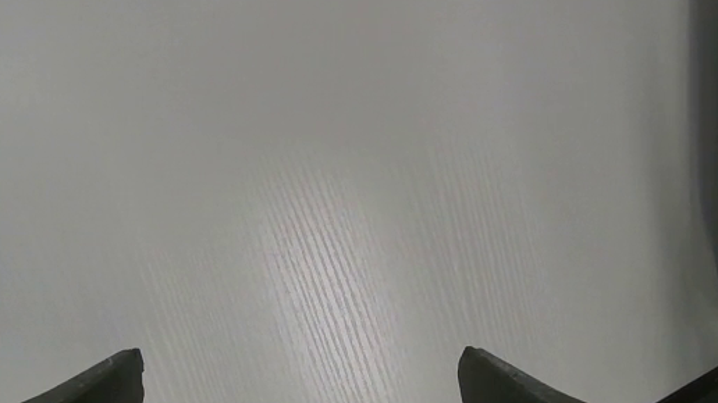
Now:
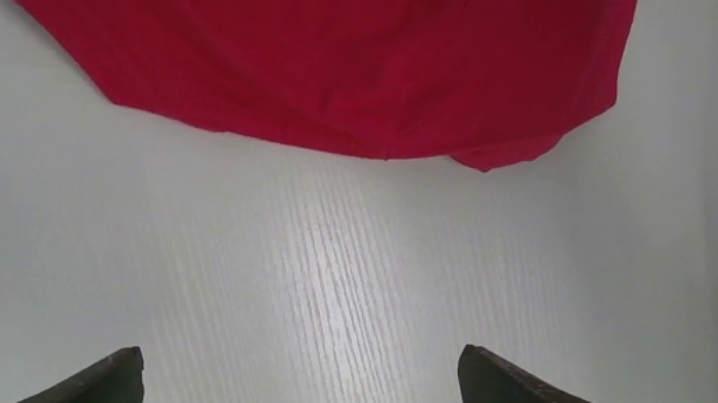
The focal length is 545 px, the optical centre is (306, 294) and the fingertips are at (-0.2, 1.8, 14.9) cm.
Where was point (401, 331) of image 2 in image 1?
[385, 324]
